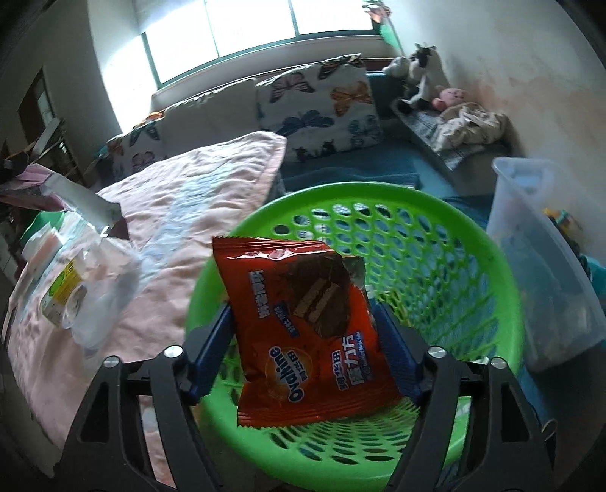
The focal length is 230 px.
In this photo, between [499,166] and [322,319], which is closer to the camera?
[322,319]

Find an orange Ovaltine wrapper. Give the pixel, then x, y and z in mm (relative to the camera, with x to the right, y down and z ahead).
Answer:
(303, 332), at (-1, 42, 104)

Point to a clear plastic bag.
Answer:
(102, 288)

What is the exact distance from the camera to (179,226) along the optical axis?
0.922ft

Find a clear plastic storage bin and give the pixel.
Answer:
[545,257]

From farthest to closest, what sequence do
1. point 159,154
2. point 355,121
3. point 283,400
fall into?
point 159,154 → point 355,121 → point 283,400

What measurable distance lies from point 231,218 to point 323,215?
106mm

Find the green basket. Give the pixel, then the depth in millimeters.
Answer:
[474, 265], 178 millimeters

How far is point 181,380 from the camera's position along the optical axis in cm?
6.1

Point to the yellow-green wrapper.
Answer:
(63, 288)

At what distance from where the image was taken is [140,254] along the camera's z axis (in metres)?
0.256

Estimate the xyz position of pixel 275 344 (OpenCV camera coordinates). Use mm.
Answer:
(-14, 47, 102)

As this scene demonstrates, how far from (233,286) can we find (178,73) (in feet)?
7.928

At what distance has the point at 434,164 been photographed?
810 mm

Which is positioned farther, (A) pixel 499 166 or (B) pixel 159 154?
(B) pixel 159 154

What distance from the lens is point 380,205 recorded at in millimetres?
239

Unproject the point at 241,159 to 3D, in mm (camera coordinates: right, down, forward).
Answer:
(-114, -151, 389)

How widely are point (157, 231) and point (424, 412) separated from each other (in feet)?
1.146

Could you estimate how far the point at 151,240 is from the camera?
27.3 centimetres

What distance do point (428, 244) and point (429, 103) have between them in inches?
35.97

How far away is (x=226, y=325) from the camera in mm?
99

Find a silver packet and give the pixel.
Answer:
(81,203)

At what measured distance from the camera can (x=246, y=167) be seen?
13.74 inches
